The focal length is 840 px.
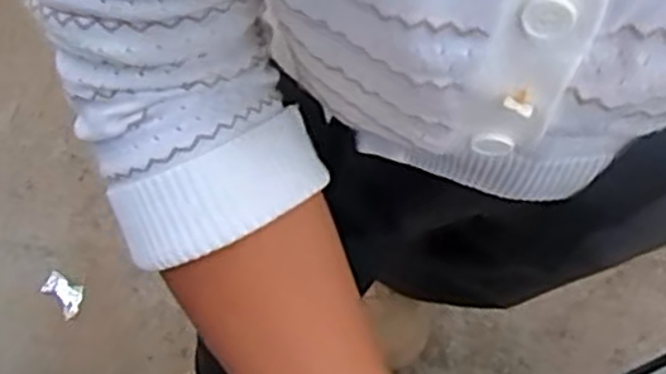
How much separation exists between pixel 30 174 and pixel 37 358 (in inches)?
11.19

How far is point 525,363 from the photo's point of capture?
49.50 inches

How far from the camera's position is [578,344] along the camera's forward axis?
1.272 metres

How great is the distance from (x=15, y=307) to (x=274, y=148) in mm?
1003

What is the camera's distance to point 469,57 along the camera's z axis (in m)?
0.267

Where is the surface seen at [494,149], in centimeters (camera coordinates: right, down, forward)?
(5.8, -1.3, 31.1)

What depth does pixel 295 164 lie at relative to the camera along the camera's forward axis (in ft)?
1.130

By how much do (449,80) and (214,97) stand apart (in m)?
0.097

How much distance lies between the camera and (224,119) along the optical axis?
12.93 inches

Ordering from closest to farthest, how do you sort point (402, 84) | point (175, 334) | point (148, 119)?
point (402, 84) → point (148, 119) → point (175, 334)

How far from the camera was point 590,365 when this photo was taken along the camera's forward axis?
1.262 meters

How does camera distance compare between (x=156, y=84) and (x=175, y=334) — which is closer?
(x=156, y=84)

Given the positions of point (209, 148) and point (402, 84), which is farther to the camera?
point (209, 148)

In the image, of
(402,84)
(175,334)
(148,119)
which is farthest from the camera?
(175,334)

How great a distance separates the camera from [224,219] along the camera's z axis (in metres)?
0.321

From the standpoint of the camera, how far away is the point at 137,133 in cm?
31.7

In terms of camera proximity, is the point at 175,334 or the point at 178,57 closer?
the point at 178,57

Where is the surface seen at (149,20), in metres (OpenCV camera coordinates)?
(-0.062, -0.056, 0.284)

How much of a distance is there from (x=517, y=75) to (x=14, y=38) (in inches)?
46.46

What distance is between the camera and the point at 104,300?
4.014 feet

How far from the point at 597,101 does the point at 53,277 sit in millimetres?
1072

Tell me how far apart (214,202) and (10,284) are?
3.303 ft

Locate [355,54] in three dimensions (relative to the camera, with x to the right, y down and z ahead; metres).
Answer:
(0.007, -0.044, 0.286)
